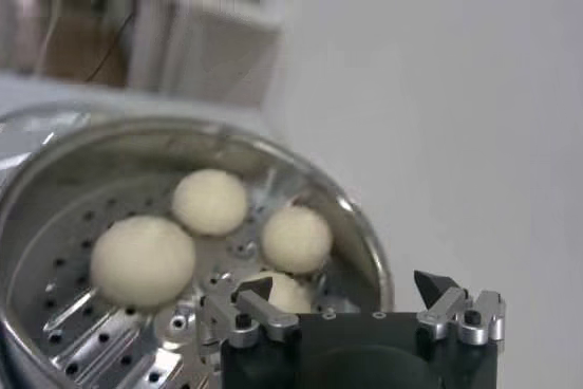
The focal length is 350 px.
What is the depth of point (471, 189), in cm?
52.1
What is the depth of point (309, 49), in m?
0.793
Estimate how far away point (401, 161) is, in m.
0.612
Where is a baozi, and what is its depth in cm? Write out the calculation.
Pixel: (143, 259)
Endpoints: (135, 305), (152, 216)
Apparent size = sqrt((152 - 135)^2 + (305 - 216)^2) = 91 px
True size ≈ 7.1 cm
Depth = focal length * true size / apparent size = 350 * 7.1 / 91 = 27.3 cm
